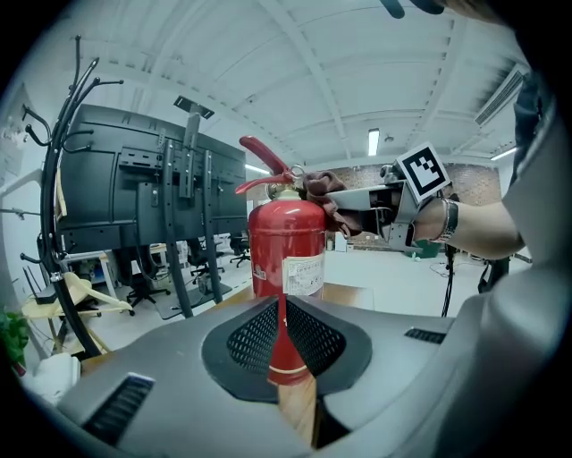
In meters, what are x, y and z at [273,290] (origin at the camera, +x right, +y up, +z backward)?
(-0.011, -0.092, -0.175)

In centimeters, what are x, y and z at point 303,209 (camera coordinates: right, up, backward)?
(2.8, 1.9, -17.4)

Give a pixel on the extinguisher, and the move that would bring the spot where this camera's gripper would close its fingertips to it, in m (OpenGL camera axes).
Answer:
(286, 260), offset (-0.002, 0.006, -0.058)

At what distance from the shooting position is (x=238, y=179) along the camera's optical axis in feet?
3.31

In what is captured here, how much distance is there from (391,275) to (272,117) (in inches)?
142.18

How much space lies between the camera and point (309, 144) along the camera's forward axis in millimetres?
3180

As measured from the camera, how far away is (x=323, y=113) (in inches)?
77.82

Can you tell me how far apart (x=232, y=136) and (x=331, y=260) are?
3.64 meters

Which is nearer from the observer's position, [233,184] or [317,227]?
[317,227]

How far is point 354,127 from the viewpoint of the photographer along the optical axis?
228.8 centimetres

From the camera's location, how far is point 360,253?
3268 millimetres

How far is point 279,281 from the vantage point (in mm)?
172

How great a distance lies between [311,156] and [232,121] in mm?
2683

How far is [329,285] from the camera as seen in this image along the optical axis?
64.7 centimetres

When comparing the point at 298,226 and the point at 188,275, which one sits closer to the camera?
the point at 298,226

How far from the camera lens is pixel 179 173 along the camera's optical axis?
559 mm

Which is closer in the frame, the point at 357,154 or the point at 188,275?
the point at 188,275

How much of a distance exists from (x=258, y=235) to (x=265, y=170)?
4233 millimetres
